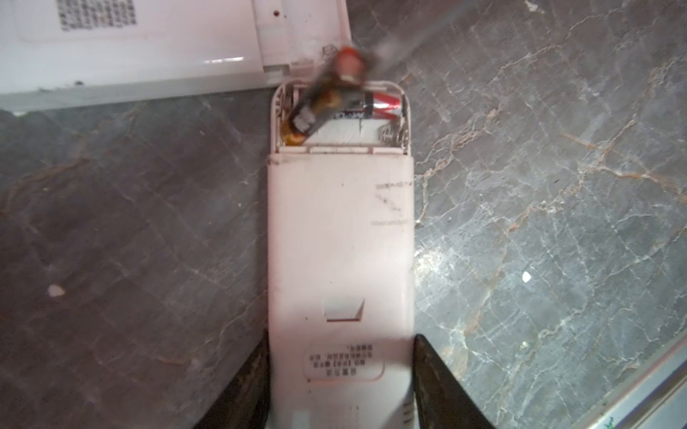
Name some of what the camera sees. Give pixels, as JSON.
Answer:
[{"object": "white remote", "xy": [340, 241]}]

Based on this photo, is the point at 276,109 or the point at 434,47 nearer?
the point at 276,109

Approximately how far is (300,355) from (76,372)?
8.3 cm

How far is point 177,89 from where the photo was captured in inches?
3.41

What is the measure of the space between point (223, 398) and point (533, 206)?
14.8 cm

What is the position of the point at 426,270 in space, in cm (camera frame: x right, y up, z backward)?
(3.9, -2.5, -11.0)

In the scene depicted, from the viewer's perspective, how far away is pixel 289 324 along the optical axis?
81mm

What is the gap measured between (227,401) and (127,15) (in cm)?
11.2

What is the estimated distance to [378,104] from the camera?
3.45 inches

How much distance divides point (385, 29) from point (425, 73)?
1.01 inches

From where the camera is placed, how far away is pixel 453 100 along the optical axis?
11.3cm

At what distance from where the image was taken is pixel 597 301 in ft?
0.41

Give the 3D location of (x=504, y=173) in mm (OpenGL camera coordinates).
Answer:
(80, 18, -117)

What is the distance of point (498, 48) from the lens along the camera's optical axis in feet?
0.38

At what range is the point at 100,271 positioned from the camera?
89mm

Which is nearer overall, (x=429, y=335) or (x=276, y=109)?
(x=276, y=109)

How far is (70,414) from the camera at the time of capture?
0.09 meters
